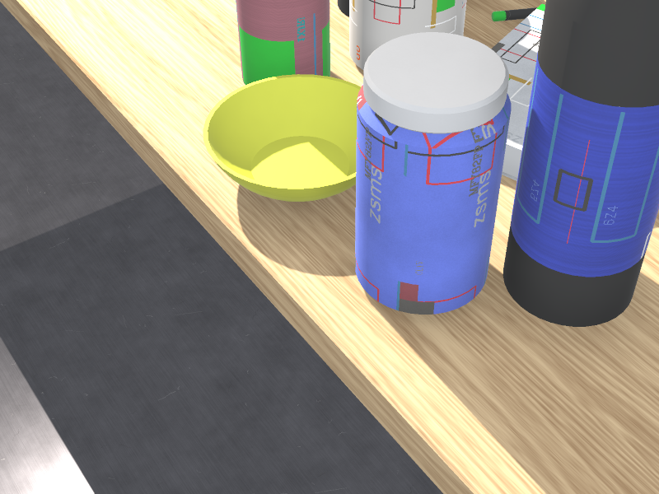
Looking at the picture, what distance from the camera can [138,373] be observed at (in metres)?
1.441

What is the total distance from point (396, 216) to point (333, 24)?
0.331m

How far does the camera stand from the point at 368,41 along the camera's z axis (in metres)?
0.708

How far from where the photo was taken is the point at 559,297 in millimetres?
537

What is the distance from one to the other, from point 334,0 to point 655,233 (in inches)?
13.86

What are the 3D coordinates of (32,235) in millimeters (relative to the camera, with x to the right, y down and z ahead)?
(-507, -20, 1664)

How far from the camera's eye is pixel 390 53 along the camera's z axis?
493mm

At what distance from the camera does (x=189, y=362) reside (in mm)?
1455

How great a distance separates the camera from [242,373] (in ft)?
4.723

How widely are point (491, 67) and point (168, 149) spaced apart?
0.883 feet

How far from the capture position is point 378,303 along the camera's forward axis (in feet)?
1.850

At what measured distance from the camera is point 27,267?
5.267ft

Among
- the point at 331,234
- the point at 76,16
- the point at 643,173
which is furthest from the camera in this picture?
the point at 76,16

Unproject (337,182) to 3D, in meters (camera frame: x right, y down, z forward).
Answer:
(0.005, -0.039, 0.588)

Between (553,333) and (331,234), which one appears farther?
(331,234)

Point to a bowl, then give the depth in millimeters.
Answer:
(287, 137), 673 millimeters

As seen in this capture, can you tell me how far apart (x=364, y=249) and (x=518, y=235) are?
0.085 m

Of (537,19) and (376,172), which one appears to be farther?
(537,19)
